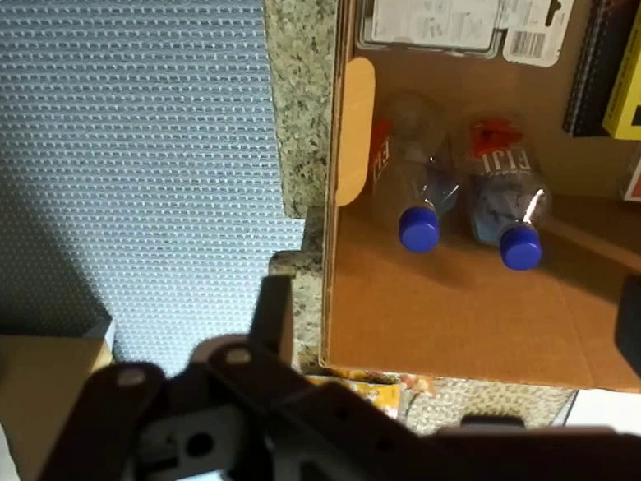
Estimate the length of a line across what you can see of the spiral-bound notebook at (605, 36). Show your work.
Physical span ≈ 3.6 cm
Endpoints: (587, 32), (627, 42)
Apparent span = √((627 − 587)² + (42 − 32)²) = 41 px
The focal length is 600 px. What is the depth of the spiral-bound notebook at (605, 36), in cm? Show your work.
Depth = focal length × physical span / apparent span = 600 × 3.6 / 41 = 52.7 cm
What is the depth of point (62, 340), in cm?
200.4
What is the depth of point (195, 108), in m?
1.543
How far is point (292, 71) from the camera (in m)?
0.568
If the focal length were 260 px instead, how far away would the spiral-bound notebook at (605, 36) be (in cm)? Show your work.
Depth = focal length × physical span / apparent span = 260 × 3.6 / 41 = 22.8 cm
